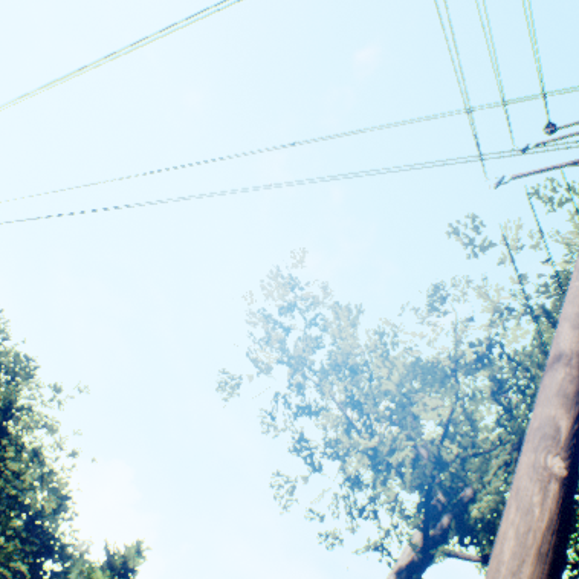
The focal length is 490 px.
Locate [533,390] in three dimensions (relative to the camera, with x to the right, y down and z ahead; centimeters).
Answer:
(452, 185, 956)

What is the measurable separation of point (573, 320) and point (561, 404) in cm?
75

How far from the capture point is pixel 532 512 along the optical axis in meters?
1.83

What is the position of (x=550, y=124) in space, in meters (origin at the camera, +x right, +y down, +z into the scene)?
(4.17, -2.69, 8.08)

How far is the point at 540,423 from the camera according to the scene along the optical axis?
2.22 m

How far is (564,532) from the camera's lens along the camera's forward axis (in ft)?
5.95

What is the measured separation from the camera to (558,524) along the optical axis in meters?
1.81

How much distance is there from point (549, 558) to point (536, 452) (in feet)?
1.48

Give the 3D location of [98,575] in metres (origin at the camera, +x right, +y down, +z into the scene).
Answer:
(-23.75, 34.95, 60.16)

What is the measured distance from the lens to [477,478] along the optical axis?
37.5 ft

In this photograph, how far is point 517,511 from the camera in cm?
186

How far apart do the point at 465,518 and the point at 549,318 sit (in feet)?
14.9

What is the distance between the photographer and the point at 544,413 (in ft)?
7.43

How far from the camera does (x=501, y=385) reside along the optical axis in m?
15.1

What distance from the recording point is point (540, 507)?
184 centimetres

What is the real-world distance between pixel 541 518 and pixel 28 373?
54.7 m
